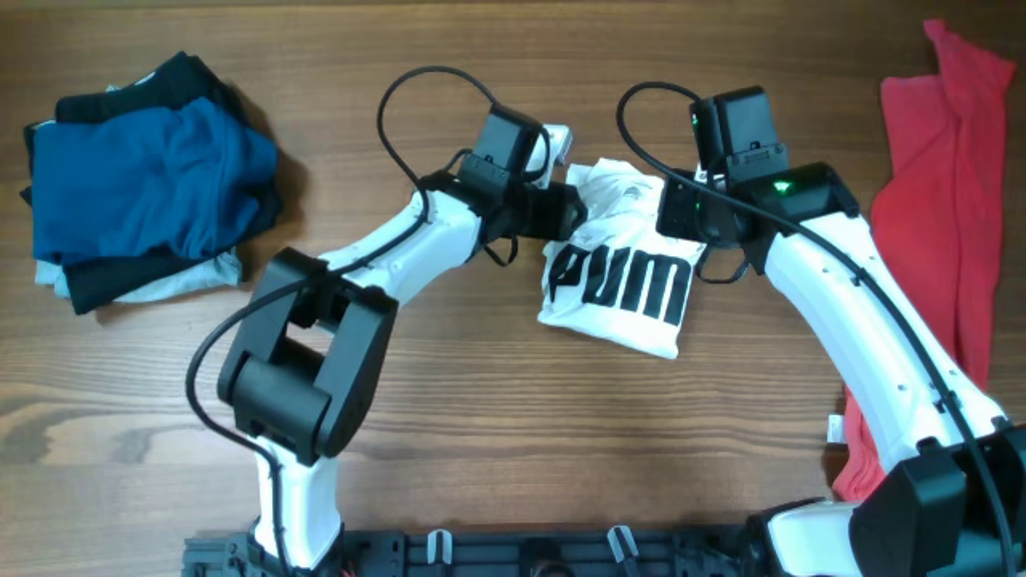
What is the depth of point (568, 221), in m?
0.83
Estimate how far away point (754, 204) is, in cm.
54.2
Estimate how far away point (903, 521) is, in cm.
42.2
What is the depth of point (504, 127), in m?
0.70
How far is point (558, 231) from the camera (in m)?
0.81
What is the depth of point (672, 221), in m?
0.72
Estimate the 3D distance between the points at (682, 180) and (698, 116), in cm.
10.3
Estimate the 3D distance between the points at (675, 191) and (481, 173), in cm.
19.0
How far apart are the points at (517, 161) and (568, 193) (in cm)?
9.3
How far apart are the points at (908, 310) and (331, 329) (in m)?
0.39
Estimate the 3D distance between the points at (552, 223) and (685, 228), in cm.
15.7
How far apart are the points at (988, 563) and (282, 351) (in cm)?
46.8
